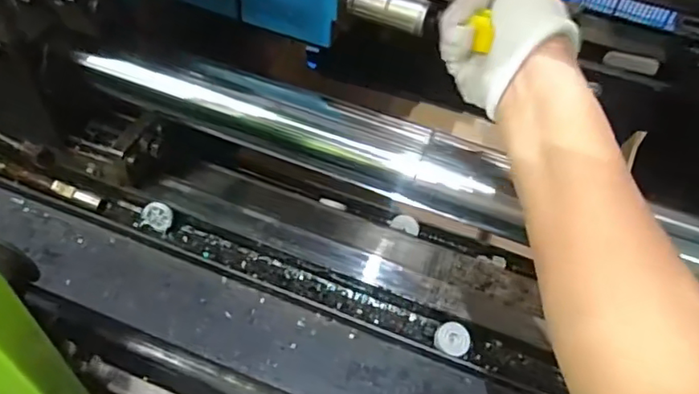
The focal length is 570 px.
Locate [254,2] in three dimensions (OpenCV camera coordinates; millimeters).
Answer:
(-85, -173, 512)

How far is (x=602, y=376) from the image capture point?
0.309m

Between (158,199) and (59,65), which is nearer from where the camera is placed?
(59,65)

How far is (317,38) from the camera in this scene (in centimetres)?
50.6

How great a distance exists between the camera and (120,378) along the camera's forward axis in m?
0.419

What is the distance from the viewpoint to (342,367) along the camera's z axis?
501 mm

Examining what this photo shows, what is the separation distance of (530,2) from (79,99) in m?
0.402

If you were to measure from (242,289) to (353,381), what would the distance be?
0.446ft

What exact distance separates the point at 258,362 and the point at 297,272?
0.303 ft

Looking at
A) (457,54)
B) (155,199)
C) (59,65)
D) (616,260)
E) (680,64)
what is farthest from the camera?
(680,64)

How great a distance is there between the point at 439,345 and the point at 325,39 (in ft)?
0.949

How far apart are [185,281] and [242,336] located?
79mm

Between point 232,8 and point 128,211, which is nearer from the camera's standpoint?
point 232,8

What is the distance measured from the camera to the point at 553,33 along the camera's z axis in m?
0.347

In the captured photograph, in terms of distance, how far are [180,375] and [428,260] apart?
0.253m

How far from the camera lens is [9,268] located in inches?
16.73

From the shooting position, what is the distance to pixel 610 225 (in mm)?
318

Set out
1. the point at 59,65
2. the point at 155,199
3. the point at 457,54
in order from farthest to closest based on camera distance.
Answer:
the point at 155,199 → the point at 59,65 → the point at 457,54

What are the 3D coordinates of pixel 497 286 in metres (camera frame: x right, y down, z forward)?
(0.139, 0.084, 0.541)

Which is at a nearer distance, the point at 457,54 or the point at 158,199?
the point at 457,54

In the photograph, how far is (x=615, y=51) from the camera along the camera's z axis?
833mm

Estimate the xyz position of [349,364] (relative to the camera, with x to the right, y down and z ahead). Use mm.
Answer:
(0, 147, 504)

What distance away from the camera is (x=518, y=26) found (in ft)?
1.181
